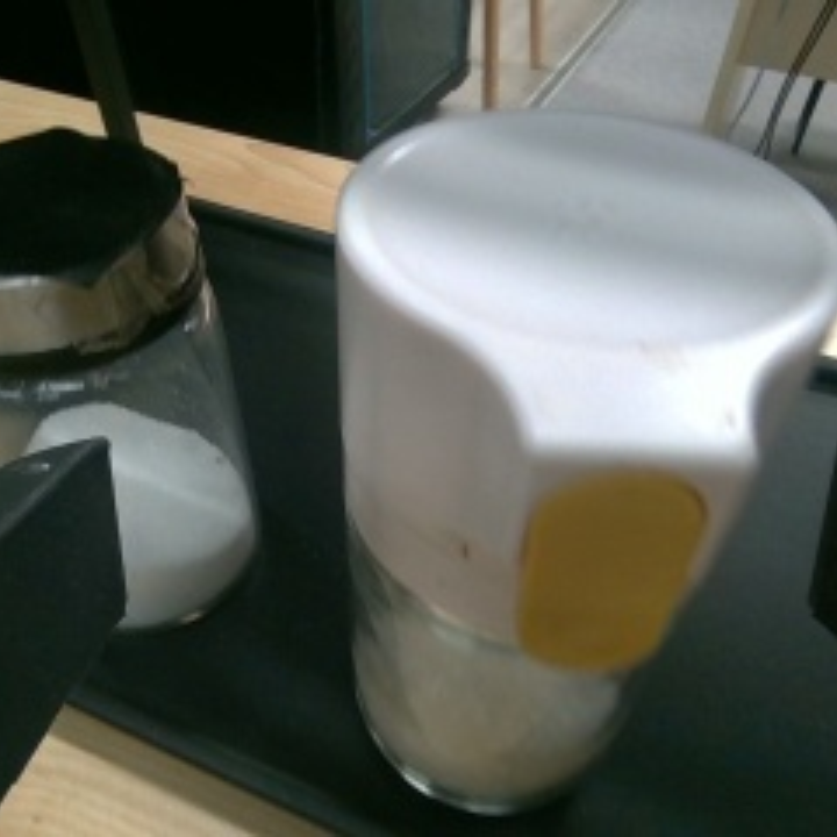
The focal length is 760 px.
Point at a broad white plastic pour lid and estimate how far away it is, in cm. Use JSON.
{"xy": [591, 266], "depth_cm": 8.2}
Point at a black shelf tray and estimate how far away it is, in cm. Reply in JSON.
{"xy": [772, 744], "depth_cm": 17.3}
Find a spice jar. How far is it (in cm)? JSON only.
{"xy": [33, 242], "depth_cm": 12.6}
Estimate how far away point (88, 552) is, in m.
0.08
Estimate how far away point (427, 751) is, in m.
0.14
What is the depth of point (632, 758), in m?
0.17
